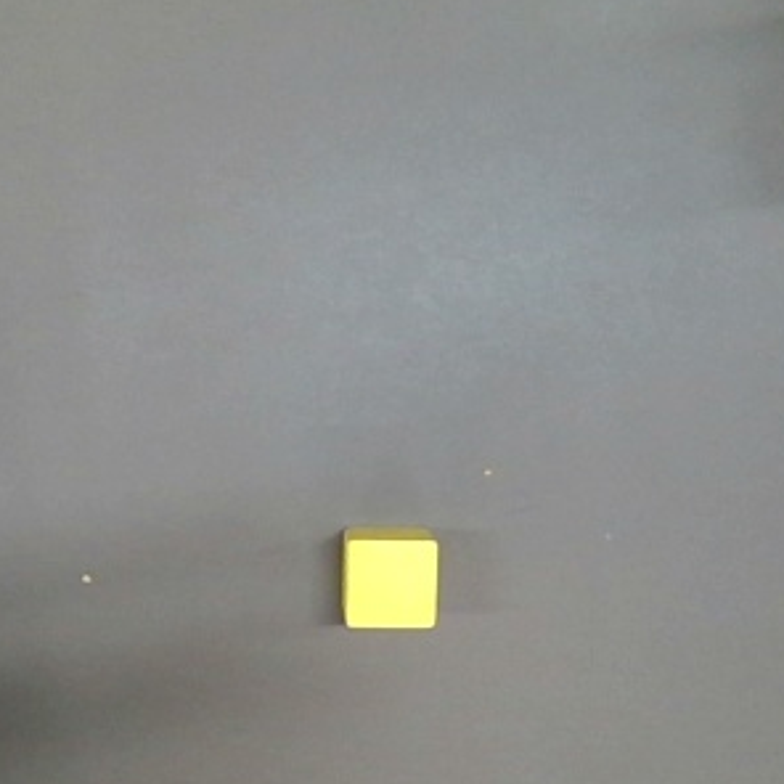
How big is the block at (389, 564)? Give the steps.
Real size ≈ 5.7 cm
Endpoints: (389, 528), (389, 629)
Apparent size = 629 − 528 = 101 px
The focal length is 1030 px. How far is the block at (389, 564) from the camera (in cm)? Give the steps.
Distance from the camera = focal length × real size ÷ apparent size = 1030 × 5.7 ÷ 101 = 58.1 cm
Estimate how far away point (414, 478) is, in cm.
60.3
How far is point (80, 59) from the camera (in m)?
0.575
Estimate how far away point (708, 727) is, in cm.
62.1
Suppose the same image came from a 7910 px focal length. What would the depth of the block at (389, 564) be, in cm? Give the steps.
Distance from the camera = focal length × real size ÷ apparent size = 7910 × 5.7 ÷ 101 = 446.4 cm
